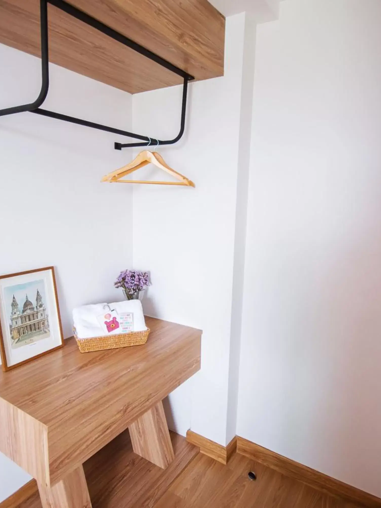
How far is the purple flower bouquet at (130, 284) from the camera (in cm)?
195.9
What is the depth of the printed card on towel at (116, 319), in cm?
171.3
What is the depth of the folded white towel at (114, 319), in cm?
170.8
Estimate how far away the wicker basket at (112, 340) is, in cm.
167.8
